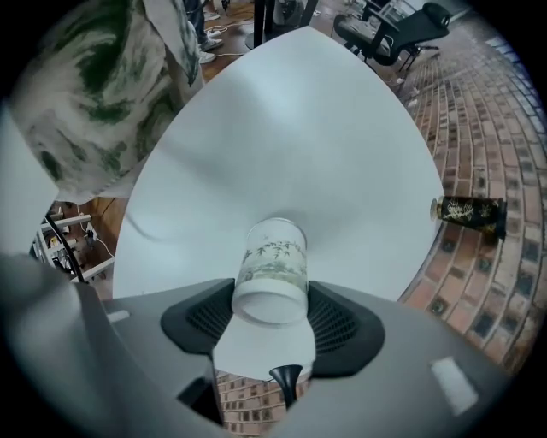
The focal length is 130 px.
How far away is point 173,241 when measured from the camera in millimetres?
153

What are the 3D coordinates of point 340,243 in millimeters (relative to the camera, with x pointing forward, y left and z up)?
(179, -101, -40)

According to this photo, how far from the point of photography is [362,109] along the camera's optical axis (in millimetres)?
146

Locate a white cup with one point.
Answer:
[273, 257]

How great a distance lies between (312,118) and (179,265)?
0.281m

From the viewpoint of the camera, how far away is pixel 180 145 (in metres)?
0.135

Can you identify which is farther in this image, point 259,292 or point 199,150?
point 199,150

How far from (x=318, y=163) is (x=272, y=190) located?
70 millimetres

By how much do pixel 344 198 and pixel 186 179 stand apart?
0.702 ft

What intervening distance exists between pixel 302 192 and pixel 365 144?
13.0 centimetres

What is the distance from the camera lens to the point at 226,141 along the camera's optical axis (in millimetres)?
141

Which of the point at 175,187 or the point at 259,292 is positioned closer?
the point at 259,292

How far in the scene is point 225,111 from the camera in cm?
13.4

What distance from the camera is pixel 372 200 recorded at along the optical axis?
17.3 cm

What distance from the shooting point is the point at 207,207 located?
0.151 m

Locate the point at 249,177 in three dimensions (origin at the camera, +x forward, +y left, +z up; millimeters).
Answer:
(151, 28, 48)

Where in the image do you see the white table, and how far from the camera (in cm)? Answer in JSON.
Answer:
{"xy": [282, 128], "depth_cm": 14.5}

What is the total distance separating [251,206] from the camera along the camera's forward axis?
0.157 m
